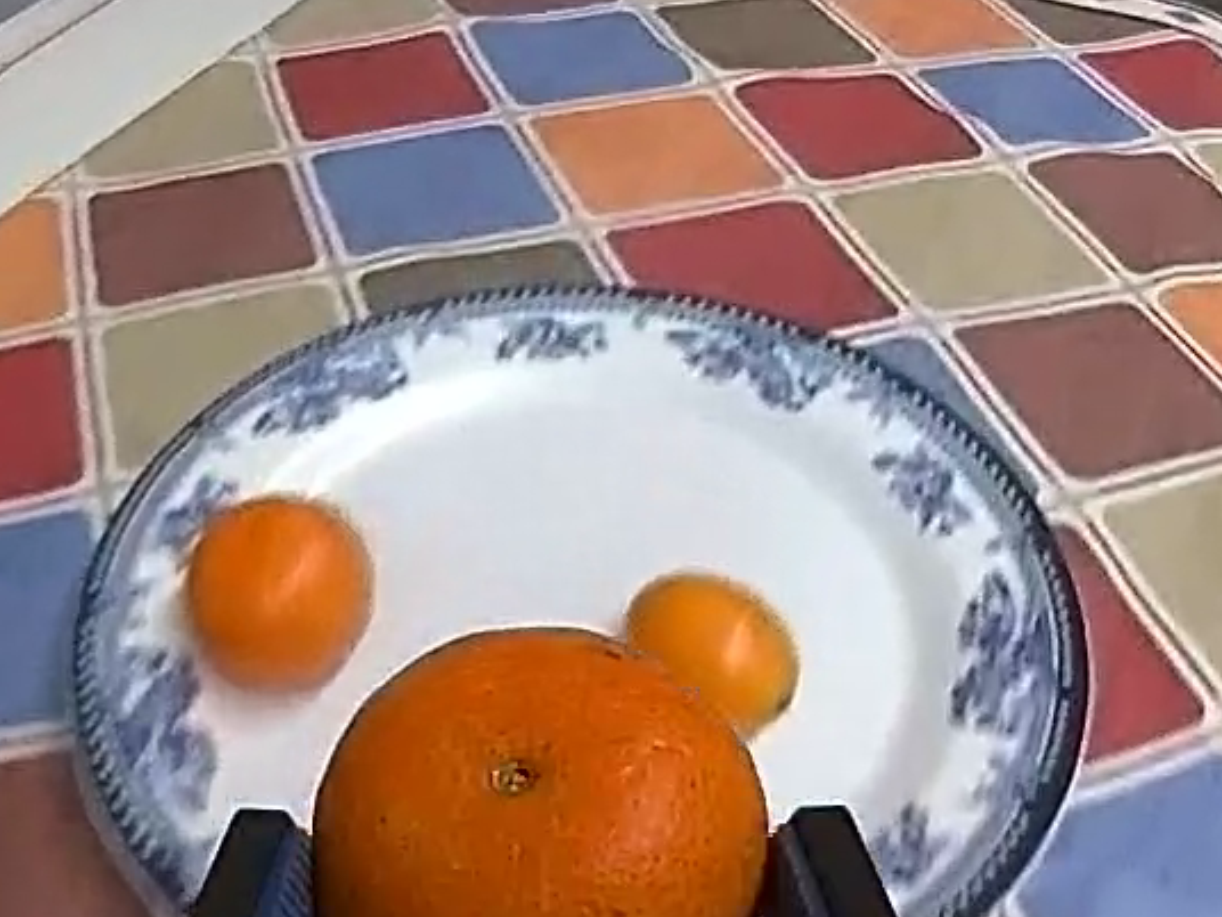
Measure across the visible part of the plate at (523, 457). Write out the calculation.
Physical size ≈ 22.0 cm
Edges: (86, 581), (1081, 633)
Size in pixels = √((1081 - 86)² + (633 - 581)²) = 996 px
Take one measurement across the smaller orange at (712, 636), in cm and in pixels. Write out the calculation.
Physical size ≈ 3.7 cm
Edges: (646, 585), (792, 698)
Size in pixels = √((792 - 646)² + (698 - 585)²) = 185 px
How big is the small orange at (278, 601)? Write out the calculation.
Physical size ≈ 4.0 cm
Edges: (278, 496), (278, 690)
Size in pixels = 690 - 496 = 194 px
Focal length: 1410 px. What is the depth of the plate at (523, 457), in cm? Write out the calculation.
Distance = focal length · physical size / size in pixels = 1410 · 22.0 / 996 = 31.1 cm
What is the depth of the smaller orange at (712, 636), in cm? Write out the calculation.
Distance = focal length · physical size / size in pixels = 1410 · 3.7 / 185 = 28.2 cm
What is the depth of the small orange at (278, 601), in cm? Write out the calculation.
Distance = focal length · physical size / size in pixels = 1410 · 4.0 / 194 = 29.1 cm
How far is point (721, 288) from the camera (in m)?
0.402
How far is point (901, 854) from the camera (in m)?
0.253
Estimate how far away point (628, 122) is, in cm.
47.4
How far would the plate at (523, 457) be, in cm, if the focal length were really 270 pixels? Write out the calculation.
Distance = focal length · physical size / size in pixels = 270 · 22.0 / 996 = 6.0 cm
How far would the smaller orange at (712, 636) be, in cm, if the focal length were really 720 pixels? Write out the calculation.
Distance = focal length · physical size / size in pixels = 720 · 3.7 / 185 = 14.4 cm
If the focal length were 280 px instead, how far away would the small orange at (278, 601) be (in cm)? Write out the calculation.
Distance = focal length · physical size / size in pixels = 280 · 4.0 / 194 = 5.8 cm
